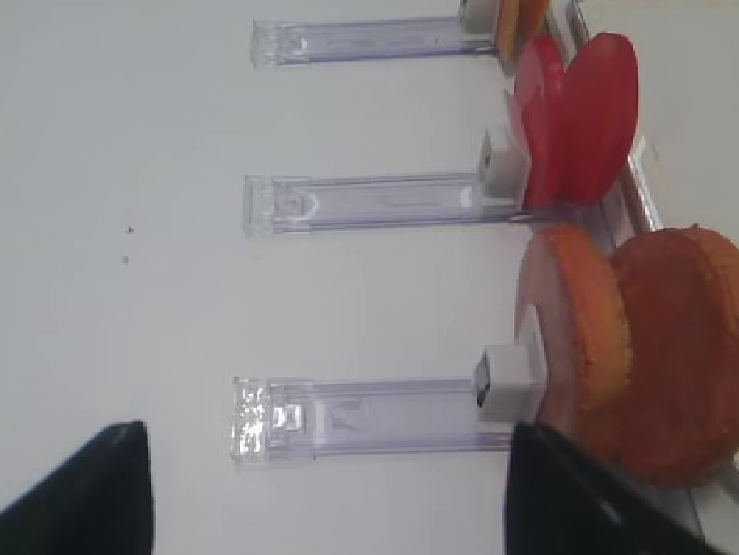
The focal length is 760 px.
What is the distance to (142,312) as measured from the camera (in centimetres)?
37.6

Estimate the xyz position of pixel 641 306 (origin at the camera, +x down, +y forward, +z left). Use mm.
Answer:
(11, 307, -106)

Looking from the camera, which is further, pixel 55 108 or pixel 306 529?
pixel 55 108

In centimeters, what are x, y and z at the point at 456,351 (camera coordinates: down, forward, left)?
(3.5, 36.4, -4.1)

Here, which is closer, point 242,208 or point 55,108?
point 242,208

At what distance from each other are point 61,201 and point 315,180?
0.14 m

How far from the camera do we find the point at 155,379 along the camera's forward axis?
355mm

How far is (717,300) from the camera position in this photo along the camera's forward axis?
270mm

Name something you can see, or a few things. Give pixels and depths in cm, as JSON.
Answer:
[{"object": "bun halves", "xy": [674, 351], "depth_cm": 28.7}]

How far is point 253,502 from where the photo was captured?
1.055 feet

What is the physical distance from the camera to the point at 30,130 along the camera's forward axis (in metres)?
0.45

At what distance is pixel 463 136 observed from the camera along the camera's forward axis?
1.464 feet

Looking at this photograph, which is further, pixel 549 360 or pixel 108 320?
pixel 108 320

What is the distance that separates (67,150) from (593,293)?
319 mm

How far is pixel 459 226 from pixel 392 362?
91mm

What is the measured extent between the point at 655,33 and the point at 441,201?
0.20m

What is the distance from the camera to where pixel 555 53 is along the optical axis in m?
0.37

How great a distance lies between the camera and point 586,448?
270 mm
